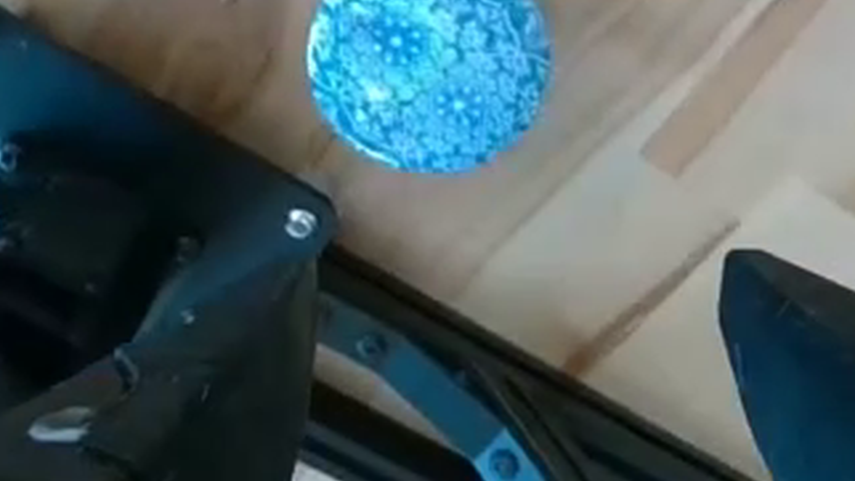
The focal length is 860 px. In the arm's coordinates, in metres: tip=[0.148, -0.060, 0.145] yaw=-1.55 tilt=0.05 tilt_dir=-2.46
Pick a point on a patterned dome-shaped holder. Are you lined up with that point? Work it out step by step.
Patterned dome-shaped holder: pixel (428, 38)
Where the gripper would land: (467, 49)
Gap right in the picture ≈ -0.010 m
Gap up in the picture ≈ 0.003 m
Picture right, in the arm's axes = (cos(yaw), sin(yaw)) = (cos(-1.55), sin(-1.55)) = (0.021, -1.000)
Picture up, in the arm's axes = (-sin(yaw), cos(yaw)) = (1.000, 0.021)
Move = gap right × picture right + gap up × picture up = -0.010 × (0.021, -1.000) + 0.003 × (1.000, 0.021) = (0.003, 0.010) m
Goal = tip + move = (0.148, -0.060) + (0.003, 0.010) = (0.151, -0.050) m
Distance to move = √(0.003² + 0.010²) = 0.010 m
Lined up (within 0.02 m)? 0.010 < 0.02, so yes
